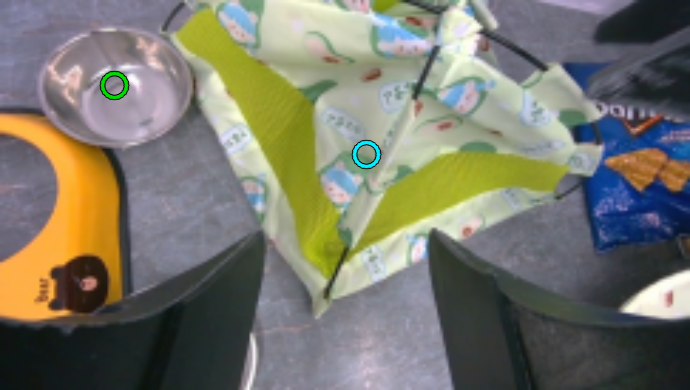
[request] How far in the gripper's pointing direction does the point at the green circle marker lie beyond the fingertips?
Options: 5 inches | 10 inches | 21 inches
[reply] 10 inches
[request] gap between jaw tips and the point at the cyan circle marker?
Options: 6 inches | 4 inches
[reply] 6 inches
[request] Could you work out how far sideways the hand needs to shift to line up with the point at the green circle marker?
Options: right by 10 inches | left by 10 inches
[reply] left by 10 inches
